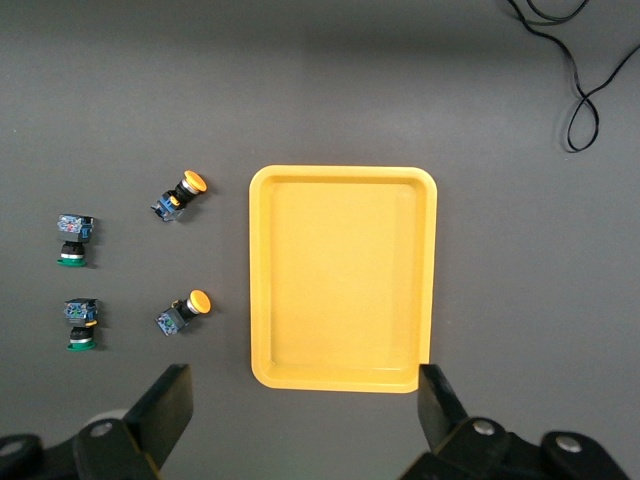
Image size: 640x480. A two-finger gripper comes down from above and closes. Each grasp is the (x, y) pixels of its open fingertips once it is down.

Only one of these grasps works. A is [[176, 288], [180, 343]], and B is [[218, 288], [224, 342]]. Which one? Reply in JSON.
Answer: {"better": "A", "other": "misses"}

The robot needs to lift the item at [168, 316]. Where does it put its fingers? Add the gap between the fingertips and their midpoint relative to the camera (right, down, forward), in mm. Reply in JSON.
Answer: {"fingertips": [[180, 296], [184, 333]], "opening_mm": 60, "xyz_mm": [-220, 116, 607]}

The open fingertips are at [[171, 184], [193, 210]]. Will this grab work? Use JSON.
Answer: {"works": true}

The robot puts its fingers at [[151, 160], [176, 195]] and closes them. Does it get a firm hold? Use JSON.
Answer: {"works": false, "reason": "finger_hits_object"}

